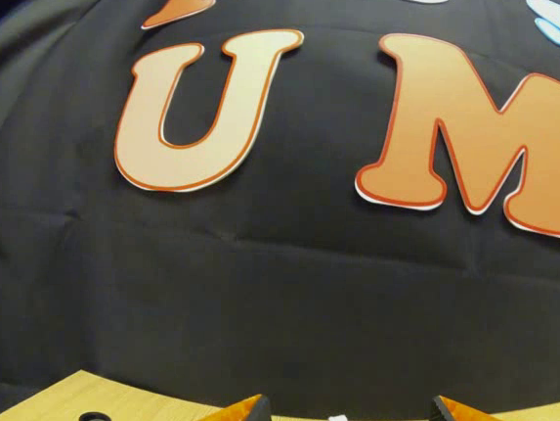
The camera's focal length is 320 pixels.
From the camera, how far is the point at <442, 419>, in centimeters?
8.4 centimeters.

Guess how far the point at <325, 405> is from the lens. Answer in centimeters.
39.3 centimeters.

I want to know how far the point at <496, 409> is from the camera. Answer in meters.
0.335 meters.

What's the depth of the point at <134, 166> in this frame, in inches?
18.6 inches.

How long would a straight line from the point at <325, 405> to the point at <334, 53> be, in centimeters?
62.9 centimeters.

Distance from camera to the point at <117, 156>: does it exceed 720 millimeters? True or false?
False.

